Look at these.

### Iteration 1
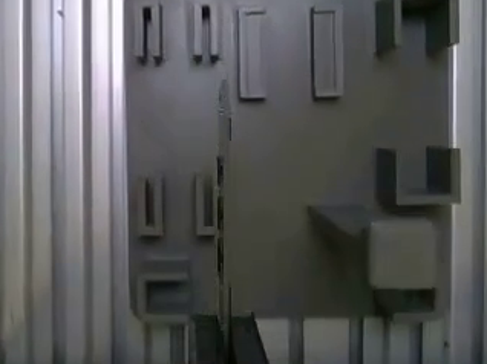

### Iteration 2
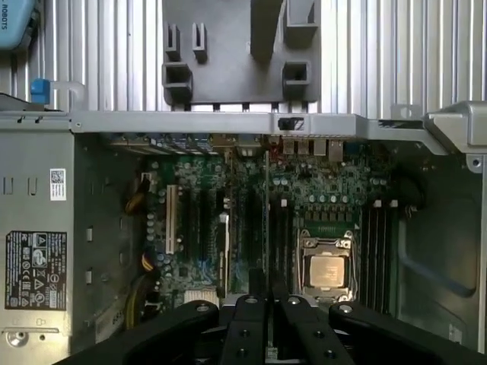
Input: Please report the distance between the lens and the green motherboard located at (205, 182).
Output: 15.2 in
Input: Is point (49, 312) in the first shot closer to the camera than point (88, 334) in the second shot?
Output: nope
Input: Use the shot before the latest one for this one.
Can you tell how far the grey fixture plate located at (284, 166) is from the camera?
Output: 15.4 in
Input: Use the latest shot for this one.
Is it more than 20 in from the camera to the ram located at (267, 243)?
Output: nope
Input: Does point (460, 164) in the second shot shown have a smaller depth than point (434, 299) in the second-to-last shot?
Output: yep
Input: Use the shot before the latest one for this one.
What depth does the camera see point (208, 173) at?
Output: 15.3 in
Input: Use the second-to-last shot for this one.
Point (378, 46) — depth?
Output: 15.2 in
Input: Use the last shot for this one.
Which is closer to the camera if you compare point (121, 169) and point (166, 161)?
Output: point (121, 169)
